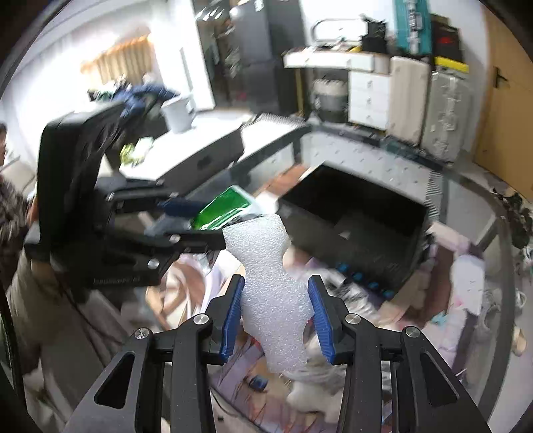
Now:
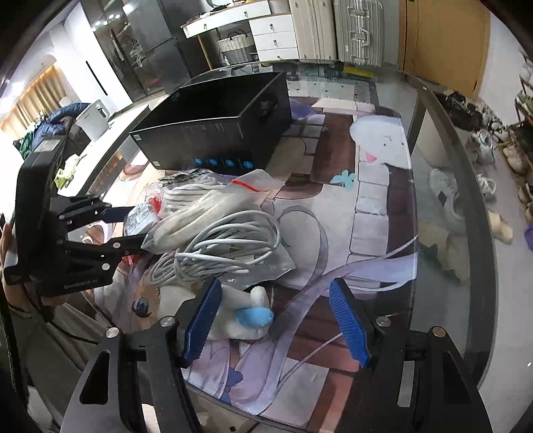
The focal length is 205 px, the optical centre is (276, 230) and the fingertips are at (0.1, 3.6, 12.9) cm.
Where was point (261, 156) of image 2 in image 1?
[397, 288]
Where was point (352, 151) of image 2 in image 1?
[449, 293]
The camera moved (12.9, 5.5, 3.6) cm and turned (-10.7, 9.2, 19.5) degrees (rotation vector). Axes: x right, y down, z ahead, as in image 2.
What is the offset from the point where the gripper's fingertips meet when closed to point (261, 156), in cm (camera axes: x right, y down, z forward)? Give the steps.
Same point in image 1: (397, 288)
Lens distortion: too large to triangulate
Estimated depth ≈ 18.8 cm
Right of the camera ≈ -1.5 cm
Down from the camera ≈ -7.1 cm
From the fingertips = (right, down, depth) − fingertips = (-1.5, -7.1, 18.8) − (0.1, 3.6, 12.9) = (-1.6, -10.7, 5.9) cm
Between the fingers? no
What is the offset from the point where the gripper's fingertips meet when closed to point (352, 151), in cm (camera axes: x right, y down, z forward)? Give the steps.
Same point in image 1: (449, 293)
Lens distortion: too large to triangulate
Estimated depth ≈ 20.0 cm
Right of the camera ≈ 8.4 cm
Down from the camera ≈ -8.6 cm
From the fingertips = (right, down, depth) − fingertips = (8.4, -8.6, 20.0) − (0.1, 3.6, 12.9) = (8.3, -12.2, 7.1) cm
Between the fingers? no
